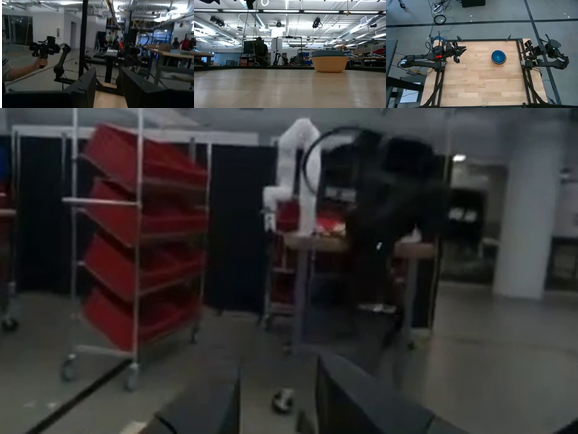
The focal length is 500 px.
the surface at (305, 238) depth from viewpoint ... 2.63 meters
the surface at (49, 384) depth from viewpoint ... 2.88 meters
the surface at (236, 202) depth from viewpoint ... 4.48 meters
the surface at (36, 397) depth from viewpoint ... 2.66 meters
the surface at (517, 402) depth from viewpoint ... 3.30 meters
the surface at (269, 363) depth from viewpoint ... 3.57 meters
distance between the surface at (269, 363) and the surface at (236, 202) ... 1.60 meters
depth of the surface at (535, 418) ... 3.08 meters
